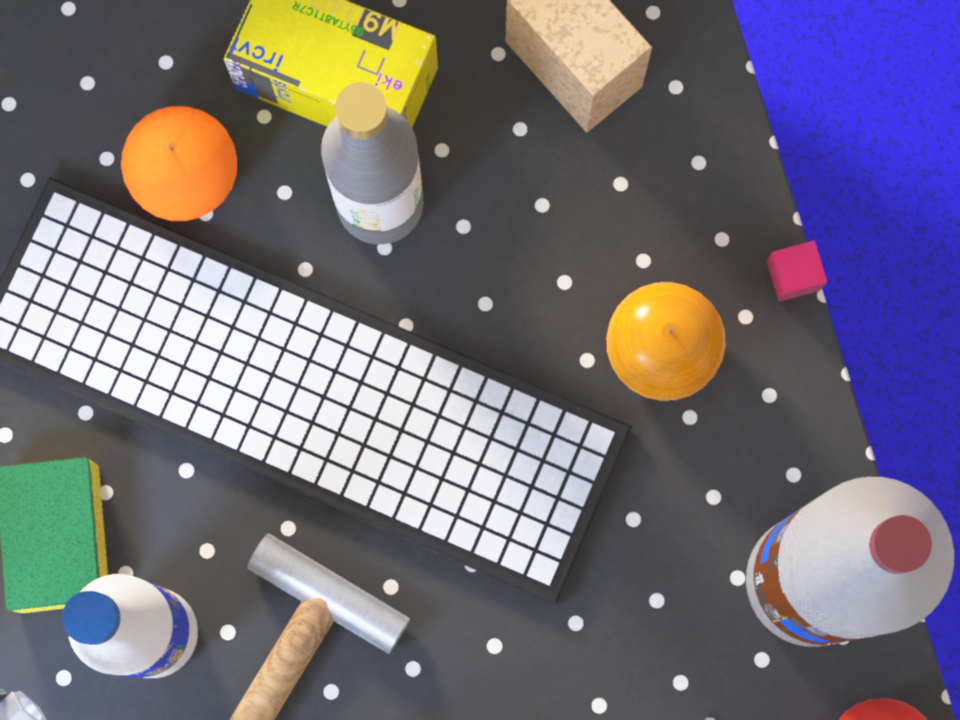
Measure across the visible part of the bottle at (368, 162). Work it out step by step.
Physical size ≈ 5.8 cm
Edges: (325, 169), (418, 156)
Apparent size = √((418 - 325)² + (169 - 156)²) = 94 px
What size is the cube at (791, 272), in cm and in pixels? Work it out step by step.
Physical size ≈ 3.4 cm
Edges: (772, 278), (821, 264)
Apparent size = √((821 - 772)² + (278 - 264)²) = 51 px
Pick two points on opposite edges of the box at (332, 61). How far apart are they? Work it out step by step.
Physical size ≈ 13.5 cm
Edges: (239, 24), (424, 98)
Apparent size = √((424 - 239)² + (98 - 24)²) = 199 px
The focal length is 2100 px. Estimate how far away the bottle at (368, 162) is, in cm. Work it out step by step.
Distance from the camera = focal length · physical size / apparent size = 2100 · 5.8 / 94 = 129.6 cm
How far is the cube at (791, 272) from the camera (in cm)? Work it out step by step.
Distance from the camera = focal length · physical size / apparent size = 2100 · 3.4 / 51 = 140.0 cm
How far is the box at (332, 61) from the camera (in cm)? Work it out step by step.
Distance from the camera = focal length · physical size / apparent size = 2100 · 13.5 / 199 = 142.5 cm
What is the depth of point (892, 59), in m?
2.147
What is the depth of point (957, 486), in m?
2.074
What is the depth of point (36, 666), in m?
1.398
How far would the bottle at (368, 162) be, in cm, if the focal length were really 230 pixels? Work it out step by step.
Distance from the camera = focal length · physical size / apparent size = 230 · 5.8 / 94 = 14.2 cm
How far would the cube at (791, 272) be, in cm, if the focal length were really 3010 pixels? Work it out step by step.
Distance from the camera = focal length · physical size / apparent size = 3010 · 3.4 / 51 = 200.7 cm
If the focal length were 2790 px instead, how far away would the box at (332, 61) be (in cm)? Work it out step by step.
Distance from the camera = focal length · physical size / apparent size = 2790 · 13.5 / 199 = 189.3 cm
